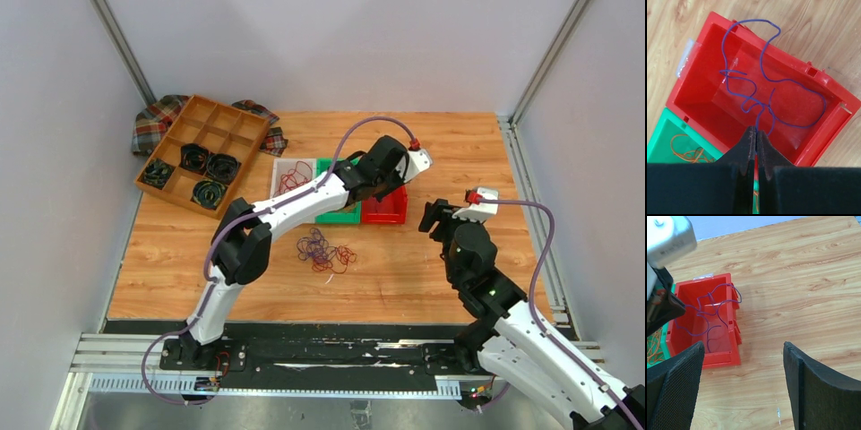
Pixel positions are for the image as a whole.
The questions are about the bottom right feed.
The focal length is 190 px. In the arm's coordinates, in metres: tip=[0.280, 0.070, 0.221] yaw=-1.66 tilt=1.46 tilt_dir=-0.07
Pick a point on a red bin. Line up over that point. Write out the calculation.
Red bin: at (721, 358)
Spot straight below the gripper: (772, 403)
Gap right in the image ≈ -0.082 m
Gap up in the image ≈ 0.069 m
Image right, in the arm's axes = (cos(yaw), sin(yaw)) = (cos(-1.66), sin(-1.66)) = (-0.089, -0.996)
Image up, in the arm's axes = (-sin(yaw), cos(yaw)) = (0.996, -0.089)
Move = gap right * image right + gap up * image up = -0.082 * (-0.089, -0.996) + 0.069 * (0.996, -0.089) = (0.076, 0.076) m
Target = tip + move = (0.280, 0.070) + (0.076, 0.076) = (0.356, 0.146) m
Distance to move = sqrt(0.076^2 + 0.076^2) = 0.107 m
Lined up before the move (within 0.02 m)? 0.107 >= 0.02, so no
